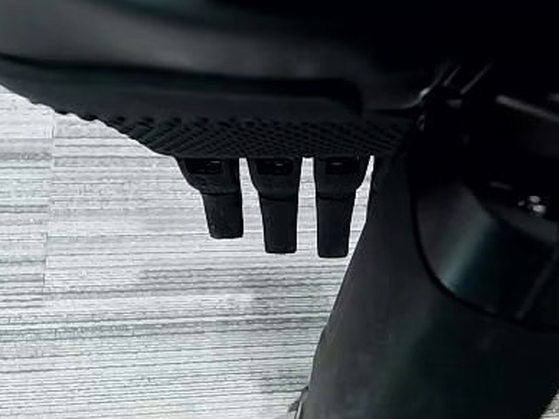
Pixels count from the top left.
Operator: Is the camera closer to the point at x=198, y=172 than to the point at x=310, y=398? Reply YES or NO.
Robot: NO.
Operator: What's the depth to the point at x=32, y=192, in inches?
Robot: 21.8 in.
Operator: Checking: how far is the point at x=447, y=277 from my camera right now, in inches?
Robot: 2.0 in.
